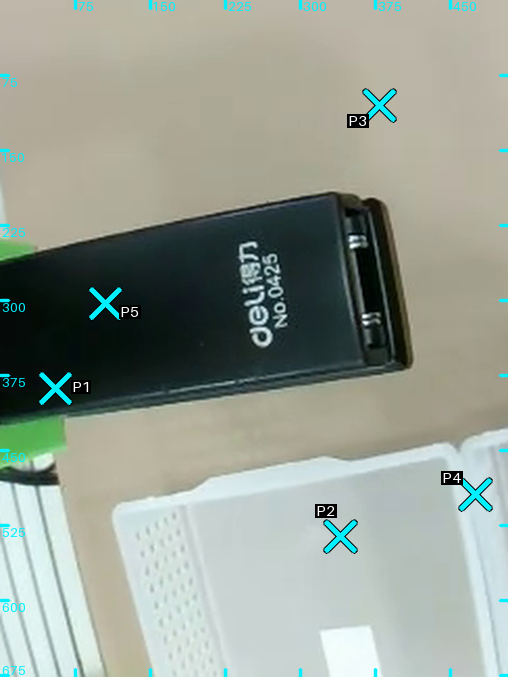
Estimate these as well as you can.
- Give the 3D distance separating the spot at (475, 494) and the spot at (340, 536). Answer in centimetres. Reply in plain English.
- 11.4cm
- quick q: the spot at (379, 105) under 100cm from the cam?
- Yes.
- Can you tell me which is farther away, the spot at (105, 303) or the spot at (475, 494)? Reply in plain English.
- The spot at (475, 494), it's more distant.
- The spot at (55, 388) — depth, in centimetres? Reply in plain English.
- Roughly 12.9cm from the viewpoint.
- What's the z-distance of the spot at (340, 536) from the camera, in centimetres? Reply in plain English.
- 50.7cm from the camera.
